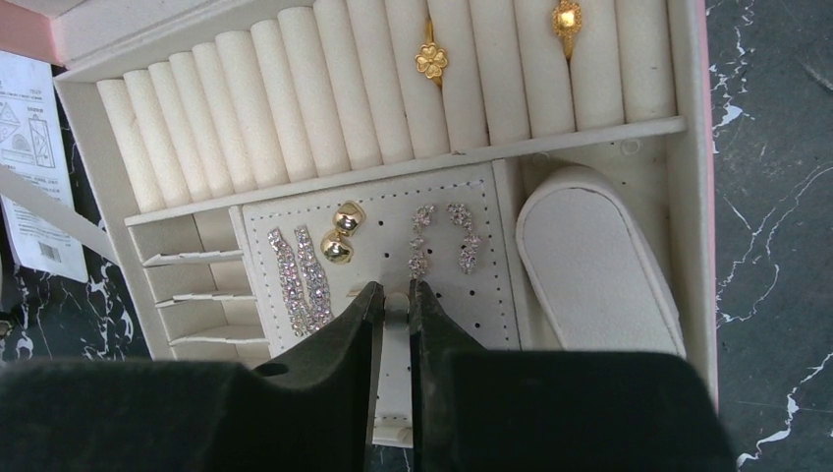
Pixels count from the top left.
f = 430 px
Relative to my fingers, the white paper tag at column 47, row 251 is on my left.
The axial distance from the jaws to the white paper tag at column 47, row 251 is 131 mm.
